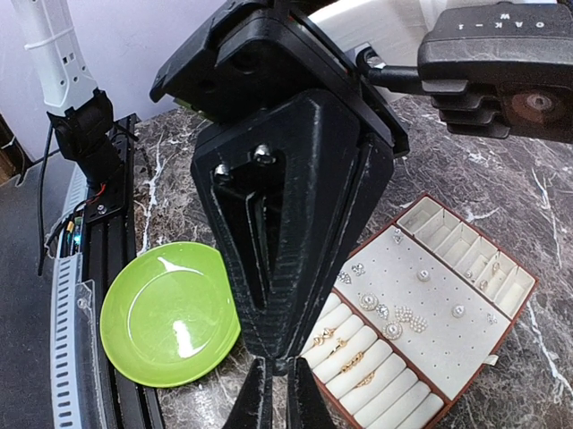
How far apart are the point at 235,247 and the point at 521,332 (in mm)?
279

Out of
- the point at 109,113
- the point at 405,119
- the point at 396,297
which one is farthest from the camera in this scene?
the point at 405,119

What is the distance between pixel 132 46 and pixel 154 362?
55.1 cm

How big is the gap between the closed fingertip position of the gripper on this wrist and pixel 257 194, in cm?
6.5

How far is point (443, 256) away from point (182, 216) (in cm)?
29.1

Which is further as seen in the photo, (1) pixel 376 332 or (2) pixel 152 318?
(2) pixel 152 318

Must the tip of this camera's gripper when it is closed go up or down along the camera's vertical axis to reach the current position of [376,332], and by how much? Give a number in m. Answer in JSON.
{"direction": "down", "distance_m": 0.039}

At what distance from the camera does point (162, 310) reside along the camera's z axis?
0.903 ft

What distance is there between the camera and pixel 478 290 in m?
0.22

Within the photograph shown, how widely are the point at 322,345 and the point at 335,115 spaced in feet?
0.62

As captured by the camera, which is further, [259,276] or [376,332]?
[376,332]

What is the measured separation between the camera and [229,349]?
9.01 inches

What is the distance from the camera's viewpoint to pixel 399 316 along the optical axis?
0.22m

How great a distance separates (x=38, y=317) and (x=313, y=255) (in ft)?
1.25

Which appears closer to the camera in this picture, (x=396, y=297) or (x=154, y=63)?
(x=396, y=297)

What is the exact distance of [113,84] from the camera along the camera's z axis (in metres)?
0.53

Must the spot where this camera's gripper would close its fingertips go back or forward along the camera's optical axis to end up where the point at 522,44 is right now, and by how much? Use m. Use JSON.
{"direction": "back", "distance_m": 0.048}

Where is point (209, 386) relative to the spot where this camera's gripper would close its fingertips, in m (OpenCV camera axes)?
(-0.058, 0.092, 0.133)

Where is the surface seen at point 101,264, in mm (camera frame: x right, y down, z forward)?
(-212, 60, 324)

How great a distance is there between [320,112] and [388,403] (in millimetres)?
203

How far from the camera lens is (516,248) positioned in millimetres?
264

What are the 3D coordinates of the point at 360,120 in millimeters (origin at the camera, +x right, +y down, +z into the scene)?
(26, -30, 93)

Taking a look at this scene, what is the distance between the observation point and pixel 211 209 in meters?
0.11

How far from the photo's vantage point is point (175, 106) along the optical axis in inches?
22.75

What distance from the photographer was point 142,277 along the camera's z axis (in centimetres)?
29.6

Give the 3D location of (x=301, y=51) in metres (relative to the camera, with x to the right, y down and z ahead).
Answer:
(0.006, -0.044, 0.074)

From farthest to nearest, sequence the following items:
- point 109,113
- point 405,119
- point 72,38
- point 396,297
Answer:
point 405,119, point 109,113, point 72,38, point 396,297
